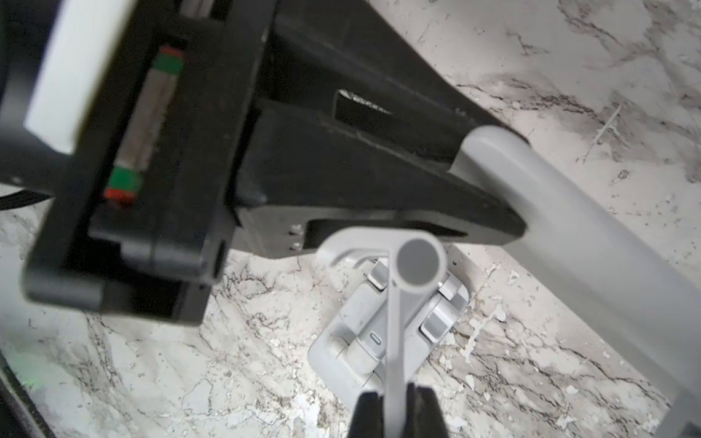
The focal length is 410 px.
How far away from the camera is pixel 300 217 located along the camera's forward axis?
90mm

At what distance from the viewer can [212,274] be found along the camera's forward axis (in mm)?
78

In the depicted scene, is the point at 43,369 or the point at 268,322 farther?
the point at 43,369

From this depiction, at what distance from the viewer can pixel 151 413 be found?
36.5cm

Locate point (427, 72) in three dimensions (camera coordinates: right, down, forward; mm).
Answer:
(19, -33, 95)

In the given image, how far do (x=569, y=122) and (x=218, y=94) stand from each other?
0.27 meters

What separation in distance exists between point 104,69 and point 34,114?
1.3 centimetres

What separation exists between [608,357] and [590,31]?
0.21 m

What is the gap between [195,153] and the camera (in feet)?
0.25

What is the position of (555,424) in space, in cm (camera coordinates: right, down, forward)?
(13.5, 12.4, 27.1)

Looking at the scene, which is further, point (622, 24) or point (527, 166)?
point (622, 24)

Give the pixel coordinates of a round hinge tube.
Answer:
[419,259]

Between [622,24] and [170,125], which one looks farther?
[622,24]

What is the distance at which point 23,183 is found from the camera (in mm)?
84

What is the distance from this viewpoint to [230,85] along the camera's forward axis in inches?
3.17

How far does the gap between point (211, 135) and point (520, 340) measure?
10.34 inches

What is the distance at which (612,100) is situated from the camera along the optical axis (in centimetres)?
26.7

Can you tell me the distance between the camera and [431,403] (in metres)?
0.09
